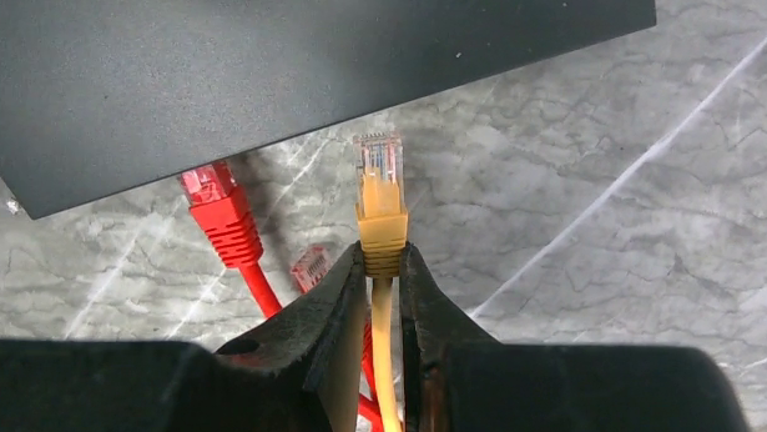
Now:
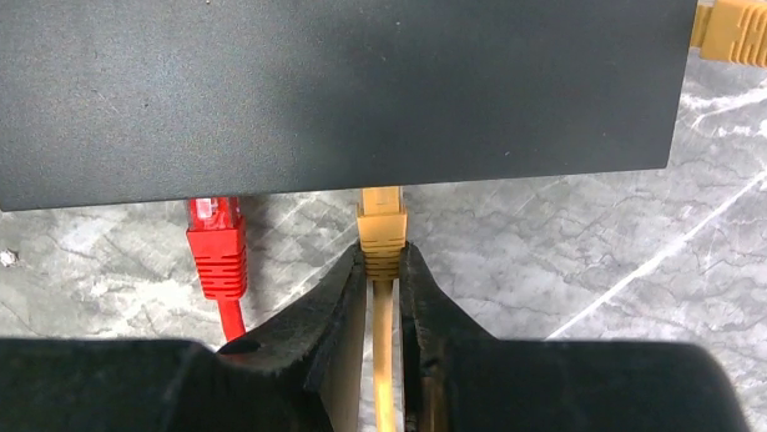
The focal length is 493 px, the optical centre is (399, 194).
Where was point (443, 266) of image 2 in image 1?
[416, 170]
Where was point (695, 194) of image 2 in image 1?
[704, 49]
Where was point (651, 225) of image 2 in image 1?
[653, 95]
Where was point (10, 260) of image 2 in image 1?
[16, 207]
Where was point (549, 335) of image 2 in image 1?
[553, 239]
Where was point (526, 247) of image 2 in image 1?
[506, 139]
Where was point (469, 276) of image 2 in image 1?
[447, 179]
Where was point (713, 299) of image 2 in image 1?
[754, 178]
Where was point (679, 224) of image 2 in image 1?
[690, 89]
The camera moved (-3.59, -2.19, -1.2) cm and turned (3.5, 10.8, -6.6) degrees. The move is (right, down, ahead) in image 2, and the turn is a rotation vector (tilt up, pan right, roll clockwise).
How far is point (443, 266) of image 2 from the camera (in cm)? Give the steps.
Same point in image 1: (416, 170)
Lens distortion: small
Corrected for the turn = (416, 170) rotated by (-3.5, -10.8, 6.6) degrees = (324, 197)
Parallax in x = 324 - 443 = -119 px
Pixels from centre = 324 - 399 = -75 px
Depth = (focal length * move right - pixels from centre * move ahead) / parallax = (493 * (-3.59) - (-75) * (-1.2)) / (-119) = (-1769.87 - 90) / (-119) = -1859.87 / (-119) = 15.6 cm
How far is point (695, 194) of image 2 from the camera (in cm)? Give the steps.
Same point in image 1: (704, 49)
Lens distortion: small
Corrected for the turn = (704, 49) rotated by (-3.5, -10.8, 6.6) degrees = (596, 120)
Parallax in x = 596 - 695 = -99 px
Pixels from centre = 596 - 399 = 197 px
Depth = (focal length * move right - pixels from centre * move ahead) / parallax = (493 * (-3.59) - 197 * (-1.2)) / (-99) = (-1769.87 - (-236.4)) / (-99) = -1533.47 / (-99) = 15.5 cm
